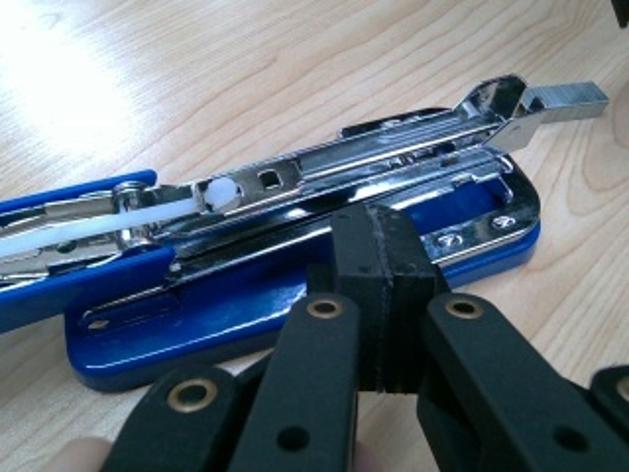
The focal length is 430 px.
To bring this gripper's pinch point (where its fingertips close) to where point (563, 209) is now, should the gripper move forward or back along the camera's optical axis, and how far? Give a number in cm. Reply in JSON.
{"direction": "forward", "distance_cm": 2.9}

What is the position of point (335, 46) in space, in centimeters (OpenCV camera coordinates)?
(0.9, -8.4, 18.8)

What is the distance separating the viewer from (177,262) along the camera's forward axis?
0.100m

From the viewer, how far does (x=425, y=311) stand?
0.227 ft

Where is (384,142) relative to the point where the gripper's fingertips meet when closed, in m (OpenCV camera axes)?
(0.006, -0.027, 0.002)

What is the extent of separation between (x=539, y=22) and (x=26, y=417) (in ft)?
0.831

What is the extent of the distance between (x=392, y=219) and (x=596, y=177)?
0.347 feet

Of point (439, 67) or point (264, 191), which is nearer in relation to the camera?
point (264, 191)

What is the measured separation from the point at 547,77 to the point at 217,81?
140mm

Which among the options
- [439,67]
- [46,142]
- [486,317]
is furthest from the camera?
[439,67]

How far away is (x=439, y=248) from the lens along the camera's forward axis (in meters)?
0.110

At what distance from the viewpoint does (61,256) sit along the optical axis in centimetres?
8.8

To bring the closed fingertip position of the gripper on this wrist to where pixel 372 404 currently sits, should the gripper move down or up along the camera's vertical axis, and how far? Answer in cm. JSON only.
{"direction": "down", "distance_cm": 3.9}

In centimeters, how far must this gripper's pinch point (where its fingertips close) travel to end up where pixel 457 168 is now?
3.3

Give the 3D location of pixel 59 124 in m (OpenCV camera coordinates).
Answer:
(-0.092, -0.040, 0.156)

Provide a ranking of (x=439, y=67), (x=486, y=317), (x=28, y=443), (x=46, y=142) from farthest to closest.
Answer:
(x=439, y=67)
(x=46, y=142)
(x=28, y=443)
(x=486, y=317)

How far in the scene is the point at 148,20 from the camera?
19.6cm

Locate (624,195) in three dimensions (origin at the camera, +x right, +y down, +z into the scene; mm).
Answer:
(107, -14, 144)

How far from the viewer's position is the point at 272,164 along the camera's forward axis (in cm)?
10.4

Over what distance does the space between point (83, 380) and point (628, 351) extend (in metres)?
0.139

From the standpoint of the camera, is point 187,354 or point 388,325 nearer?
point 388,325

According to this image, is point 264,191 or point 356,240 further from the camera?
point 264,191

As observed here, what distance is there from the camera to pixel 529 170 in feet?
0.490

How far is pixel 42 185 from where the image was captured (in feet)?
0.459

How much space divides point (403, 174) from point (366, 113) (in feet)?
0.200

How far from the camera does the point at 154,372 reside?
0.334ft

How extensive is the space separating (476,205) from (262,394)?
0.094m
